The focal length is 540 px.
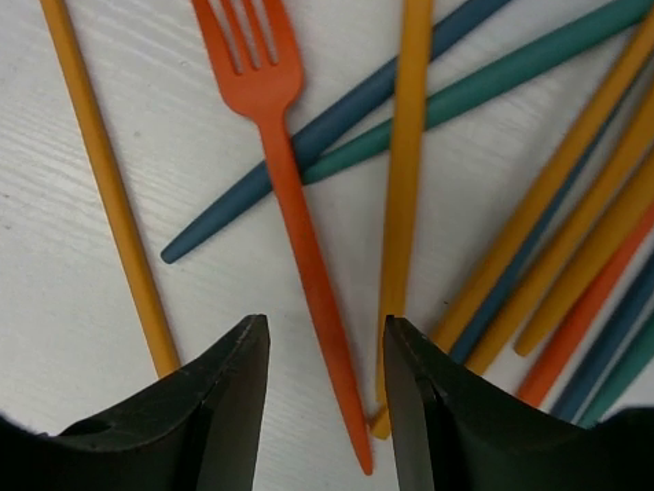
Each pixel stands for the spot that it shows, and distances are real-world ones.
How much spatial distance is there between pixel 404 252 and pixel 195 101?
0.07m

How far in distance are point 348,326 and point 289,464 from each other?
6.1 cm

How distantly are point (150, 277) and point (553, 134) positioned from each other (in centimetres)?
12.4

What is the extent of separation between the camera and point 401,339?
0.396ft

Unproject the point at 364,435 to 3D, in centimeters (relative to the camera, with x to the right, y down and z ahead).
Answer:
(1.3, 6.5, 18.4)

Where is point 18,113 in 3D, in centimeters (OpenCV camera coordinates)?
(-8.5, -3.6, 14.8)

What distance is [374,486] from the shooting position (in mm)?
196

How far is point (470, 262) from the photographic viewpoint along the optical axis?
162mm

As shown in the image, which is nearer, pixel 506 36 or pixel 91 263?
pixel 506 36

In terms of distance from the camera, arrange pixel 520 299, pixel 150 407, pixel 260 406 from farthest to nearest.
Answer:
pixel 520 299, pixel 260 406, pixel 150 407

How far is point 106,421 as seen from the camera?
75mm

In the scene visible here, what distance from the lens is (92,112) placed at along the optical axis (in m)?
0.15

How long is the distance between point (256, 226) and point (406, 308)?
0.172 ft

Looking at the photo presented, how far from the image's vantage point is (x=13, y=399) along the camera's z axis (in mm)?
185

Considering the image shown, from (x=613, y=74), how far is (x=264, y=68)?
8.6 cm

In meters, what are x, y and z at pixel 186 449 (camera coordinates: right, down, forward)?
(-0.018, 0.026, 0.067)

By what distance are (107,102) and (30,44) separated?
0.078 feet

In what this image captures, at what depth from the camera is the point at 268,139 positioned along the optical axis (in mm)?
143

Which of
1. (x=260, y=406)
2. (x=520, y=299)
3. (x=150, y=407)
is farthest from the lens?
(x=520, y=299)

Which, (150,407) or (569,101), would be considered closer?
(150,407)

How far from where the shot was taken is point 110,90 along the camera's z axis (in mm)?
145

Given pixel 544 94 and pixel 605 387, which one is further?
pixel 605 387

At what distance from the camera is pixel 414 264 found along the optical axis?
0.16m
